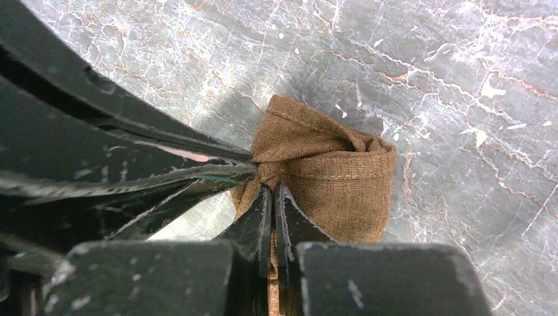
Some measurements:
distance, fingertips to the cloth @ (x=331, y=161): 3.4 centimeters
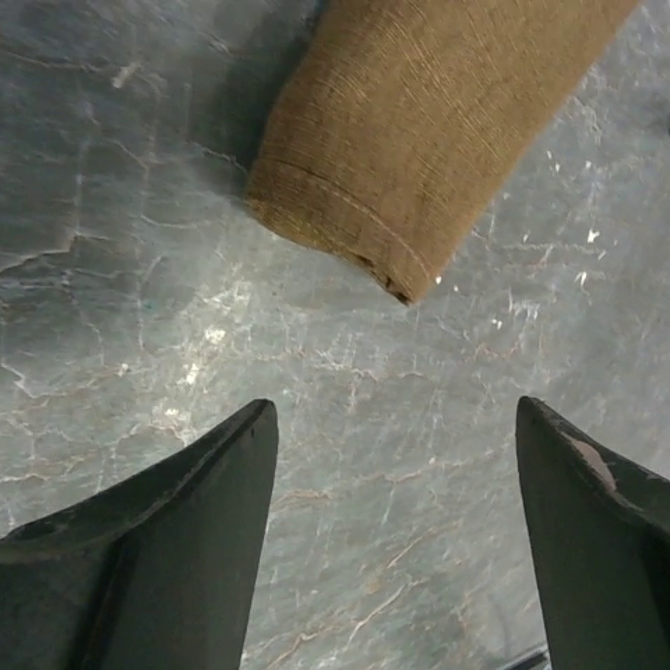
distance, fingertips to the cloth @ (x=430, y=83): 8.5 centimeters
